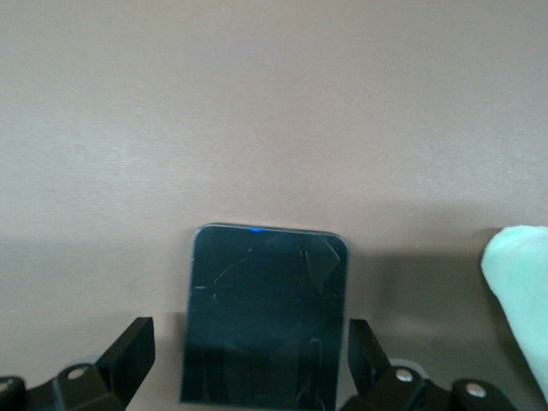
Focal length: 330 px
<question>How far from the camera would you say point (368, 81) is? Answer in centimeters.</question>
<answer>16.9 cm</answer>
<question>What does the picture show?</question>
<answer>A dark, phone-like object with a scratched, glossy face sits between two black gripper fingers on a plain greyish surface, with part of a mint-green item at the right edge.</answer>
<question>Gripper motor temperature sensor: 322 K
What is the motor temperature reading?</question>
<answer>322 K</answer>
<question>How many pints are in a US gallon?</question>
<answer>There are eight pints in a US gallon.</answer>
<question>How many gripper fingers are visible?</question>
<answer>Two</answer>
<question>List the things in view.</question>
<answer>A dark phone-like object, two black gripper fingers, a mint-green item and a plain greyish surface.</answer>
